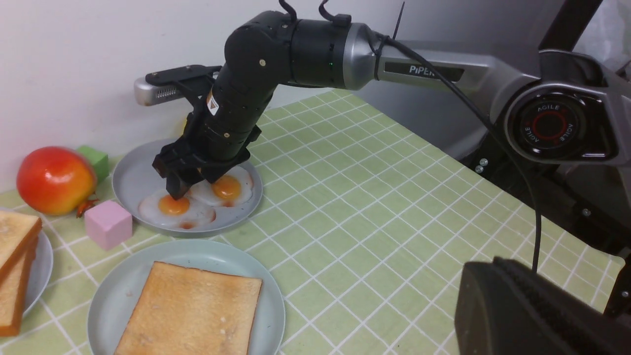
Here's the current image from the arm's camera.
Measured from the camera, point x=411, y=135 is 874 mm away.
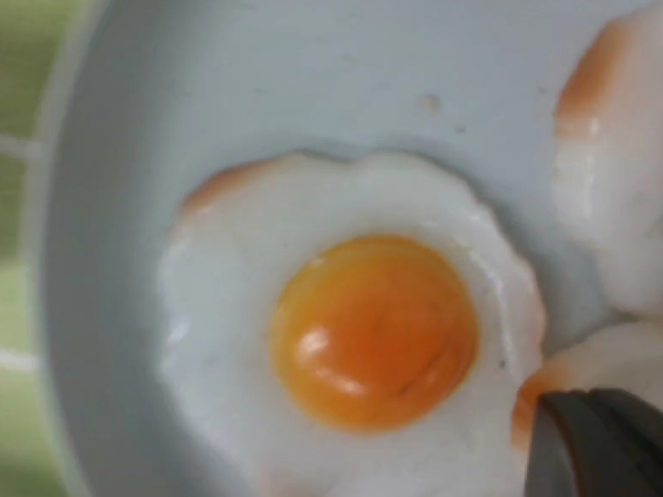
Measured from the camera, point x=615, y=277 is 136 mm away.
